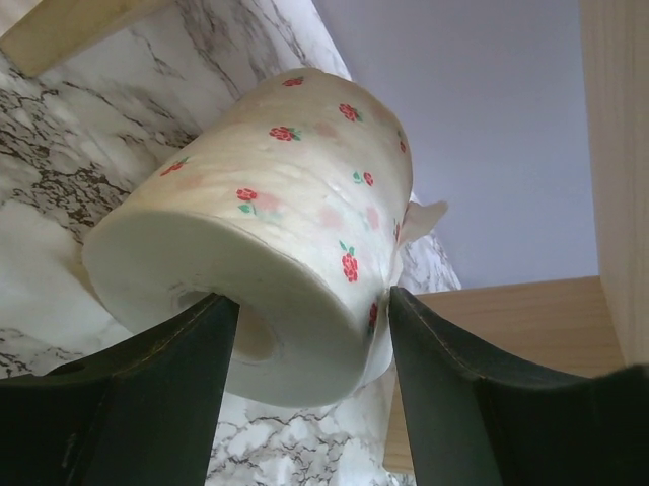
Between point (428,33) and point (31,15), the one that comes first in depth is point (31,15).
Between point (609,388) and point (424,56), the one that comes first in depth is point (609,388).
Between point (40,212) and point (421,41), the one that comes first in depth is point (40,212).
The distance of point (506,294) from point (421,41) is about two hundred seventy-five millimetres.
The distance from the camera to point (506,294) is four hundred eighteen millimetres.
